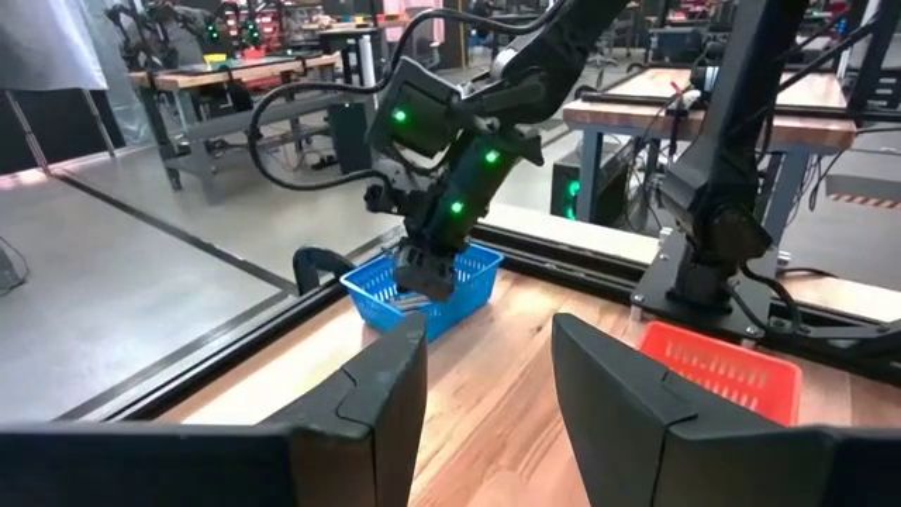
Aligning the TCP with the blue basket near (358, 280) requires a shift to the left.
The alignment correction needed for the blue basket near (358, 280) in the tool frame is 4.6 inches to the left and 5.6 inches down.
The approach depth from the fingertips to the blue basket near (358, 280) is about 14.7 inches.
